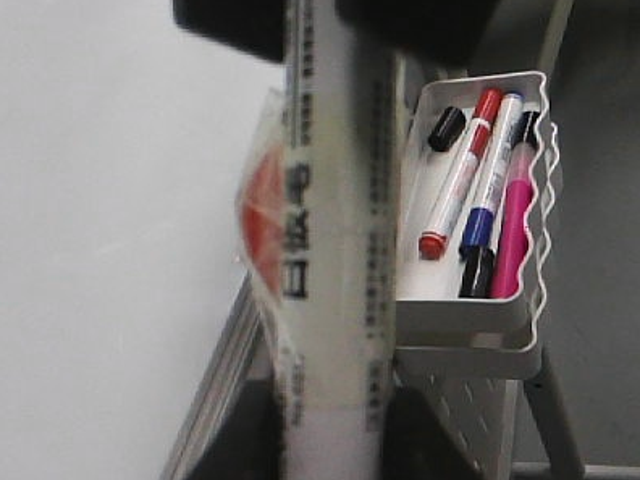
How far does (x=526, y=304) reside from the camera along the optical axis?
428mm

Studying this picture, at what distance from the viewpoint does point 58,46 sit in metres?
0.27

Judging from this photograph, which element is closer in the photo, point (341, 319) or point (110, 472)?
point (341, 319)

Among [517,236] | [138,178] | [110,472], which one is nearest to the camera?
[110,472]

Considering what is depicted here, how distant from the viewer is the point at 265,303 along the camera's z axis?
0.11 metres

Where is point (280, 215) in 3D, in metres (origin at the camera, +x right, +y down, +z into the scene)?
(-0.005, -0.003, 0.104)

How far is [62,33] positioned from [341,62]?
0.21 m

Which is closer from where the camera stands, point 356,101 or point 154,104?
point 356,101

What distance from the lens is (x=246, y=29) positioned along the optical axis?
0.12 metres

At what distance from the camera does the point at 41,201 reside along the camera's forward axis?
0.24 m

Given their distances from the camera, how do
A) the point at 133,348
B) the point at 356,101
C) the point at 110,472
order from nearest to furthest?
1. the point at 356,101
2. the point at 110,472
3. the point at 133,348

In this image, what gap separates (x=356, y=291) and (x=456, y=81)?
49.0 centimetres

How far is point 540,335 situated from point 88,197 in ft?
0.99

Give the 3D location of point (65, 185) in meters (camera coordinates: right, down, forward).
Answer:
(-0.077, -0.017, 0.243)

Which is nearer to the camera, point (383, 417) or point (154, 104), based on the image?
point (383, 417)

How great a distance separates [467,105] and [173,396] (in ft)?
1.30

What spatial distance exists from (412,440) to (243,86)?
221 mm

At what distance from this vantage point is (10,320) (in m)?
0.21

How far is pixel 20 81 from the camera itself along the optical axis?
0.26 meters

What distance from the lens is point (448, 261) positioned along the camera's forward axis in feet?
1.52

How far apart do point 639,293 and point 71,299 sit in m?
1.28

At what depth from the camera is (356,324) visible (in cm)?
10.2

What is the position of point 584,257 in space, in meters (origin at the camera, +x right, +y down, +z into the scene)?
(0.478, 0.032, 1.440)
